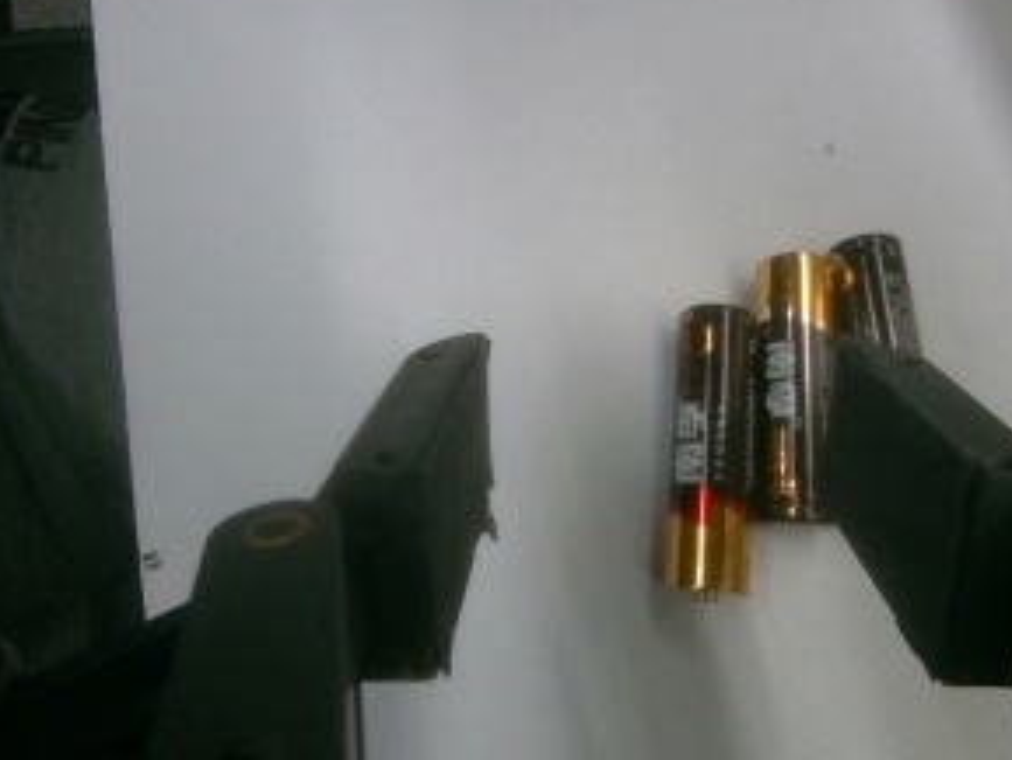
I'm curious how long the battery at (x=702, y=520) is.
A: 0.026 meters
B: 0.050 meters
B: 0.050 meters
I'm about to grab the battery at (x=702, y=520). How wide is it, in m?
0.012 meters.
